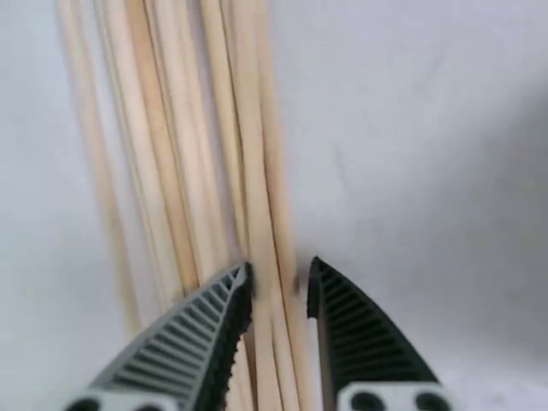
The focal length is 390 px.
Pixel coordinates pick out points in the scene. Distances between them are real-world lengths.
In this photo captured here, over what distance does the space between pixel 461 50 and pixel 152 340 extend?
4.44 inches

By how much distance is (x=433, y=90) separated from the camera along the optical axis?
10.4 cm

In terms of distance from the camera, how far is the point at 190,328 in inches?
4.46

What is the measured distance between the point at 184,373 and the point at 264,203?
5.7 cm

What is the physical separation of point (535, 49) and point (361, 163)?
5.2cm

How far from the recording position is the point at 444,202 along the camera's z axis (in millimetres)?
114

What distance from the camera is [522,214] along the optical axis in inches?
4.50

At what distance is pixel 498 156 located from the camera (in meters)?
0.109

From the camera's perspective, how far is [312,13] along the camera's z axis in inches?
3.89

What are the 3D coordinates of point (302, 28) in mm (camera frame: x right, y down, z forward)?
(9, -45, 100)

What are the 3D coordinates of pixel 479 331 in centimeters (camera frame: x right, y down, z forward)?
(7.1, 4.3, 13.0)

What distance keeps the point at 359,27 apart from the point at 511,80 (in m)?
0.043

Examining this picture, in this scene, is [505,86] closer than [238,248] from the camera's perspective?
Yes

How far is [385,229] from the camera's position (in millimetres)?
118

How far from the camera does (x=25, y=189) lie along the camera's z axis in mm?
119

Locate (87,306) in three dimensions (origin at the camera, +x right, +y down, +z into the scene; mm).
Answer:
(-61, 36, 134)

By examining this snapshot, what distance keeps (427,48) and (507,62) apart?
0.070 feet

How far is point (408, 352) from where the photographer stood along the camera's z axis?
0.335ft

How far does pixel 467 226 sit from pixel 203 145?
0.279ft
